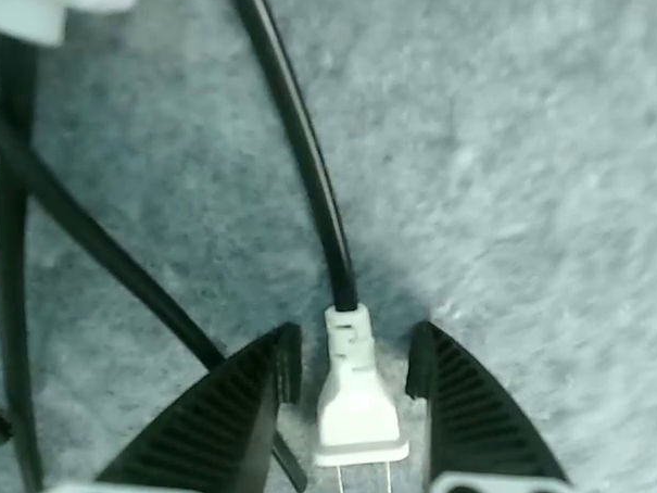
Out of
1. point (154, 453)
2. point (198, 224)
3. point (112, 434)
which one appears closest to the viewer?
point (154, 453)

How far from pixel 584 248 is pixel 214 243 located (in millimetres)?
81

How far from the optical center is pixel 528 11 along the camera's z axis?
0.088 meters

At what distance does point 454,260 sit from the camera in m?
0.108

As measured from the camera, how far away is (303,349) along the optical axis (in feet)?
0.391

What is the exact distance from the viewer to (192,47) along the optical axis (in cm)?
9.1

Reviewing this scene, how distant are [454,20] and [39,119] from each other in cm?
8.1

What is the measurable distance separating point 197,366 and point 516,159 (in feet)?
0.288

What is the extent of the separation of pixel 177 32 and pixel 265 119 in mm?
21

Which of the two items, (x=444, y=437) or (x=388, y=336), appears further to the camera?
(x=388, y=336)

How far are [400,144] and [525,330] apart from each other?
0.055 meters

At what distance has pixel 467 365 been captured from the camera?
10.2cm

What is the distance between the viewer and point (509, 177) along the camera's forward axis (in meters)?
0.101

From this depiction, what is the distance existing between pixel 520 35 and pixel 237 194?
2.47 inches

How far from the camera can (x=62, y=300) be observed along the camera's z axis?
0.374 feet

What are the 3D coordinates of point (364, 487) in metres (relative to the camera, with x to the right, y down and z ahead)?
(0.010, 0.068, 0.139)

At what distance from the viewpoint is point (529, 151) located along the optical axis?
9.8 cm

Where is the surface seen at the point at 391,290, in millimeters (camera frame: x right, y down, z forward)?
(14, 10, 112)

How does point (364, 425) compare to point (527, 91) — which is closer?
point (527, 91)

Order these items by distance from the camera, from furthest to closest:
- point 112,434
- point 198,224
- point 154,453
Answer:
point 112,434, point 198,224, point 154,453

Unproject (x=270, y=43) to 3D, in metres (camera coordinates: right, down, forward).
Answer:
(-0.010, -0.037, 0.090)

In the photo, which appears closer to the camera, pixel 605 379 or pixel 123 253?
pixel 123 253

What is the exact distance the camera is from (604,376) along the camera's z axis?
0.120m
